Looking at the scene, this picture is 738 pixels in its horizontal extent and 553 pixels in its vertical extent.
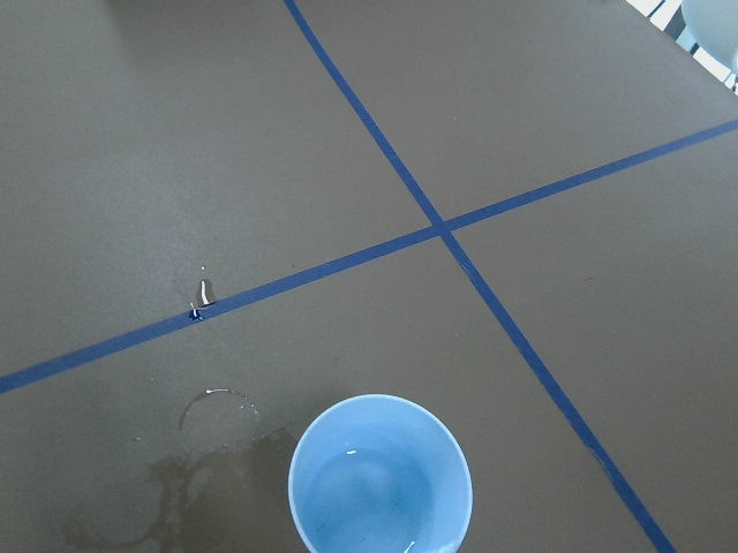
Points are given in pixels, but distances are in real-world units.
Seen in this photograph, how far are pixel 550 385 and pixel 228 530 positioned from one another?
0.215 meters

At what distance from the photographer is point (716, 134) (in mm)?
523

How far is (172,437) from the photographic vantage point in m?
0.300

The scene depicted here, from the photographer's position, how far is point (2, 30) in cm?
46.0

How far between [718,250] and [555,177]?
0.145 metres

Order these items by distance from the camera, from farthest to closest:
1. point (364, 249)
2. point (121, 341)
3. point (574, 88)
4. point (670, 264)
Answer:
point (574, 88), point (670, 264), point (364, 249), point (121, 341)

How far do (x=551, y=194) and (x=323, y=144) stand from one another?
195 millimetres

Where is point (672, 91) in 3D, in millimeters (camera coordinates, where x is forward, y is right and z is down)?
(552, 316, -191)

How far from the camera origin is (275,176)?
0.414m

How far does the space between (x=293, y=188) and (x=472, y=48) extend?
0.266 metres

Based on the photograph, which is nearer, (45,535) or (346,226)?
(45,535)

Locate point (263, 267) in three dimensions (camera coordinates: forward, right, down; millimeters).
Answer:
(368, -73, -5)

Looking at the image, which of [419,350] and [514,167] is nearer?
[419,350]

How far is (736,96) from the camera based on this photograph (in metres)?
0.563

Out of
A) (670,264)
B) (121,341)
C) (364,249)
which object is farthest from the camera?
(670,264)

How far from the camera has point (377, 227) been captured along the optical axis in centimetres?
40.1

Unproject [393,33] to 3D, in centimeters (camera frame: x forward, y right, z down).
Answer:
(53.7, 2.5, -24.3)

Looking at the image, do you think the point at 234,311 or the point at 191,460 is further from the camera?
the point at 234,311

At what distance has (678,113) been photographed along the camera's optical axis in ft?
1.748

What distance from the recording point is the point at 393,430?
0.852 feet

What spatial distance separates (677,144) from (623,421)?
0.301 m

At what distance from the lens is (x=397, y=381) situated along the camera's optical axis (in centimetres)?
33.7

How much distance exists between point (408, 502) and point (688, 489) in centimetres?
18.0
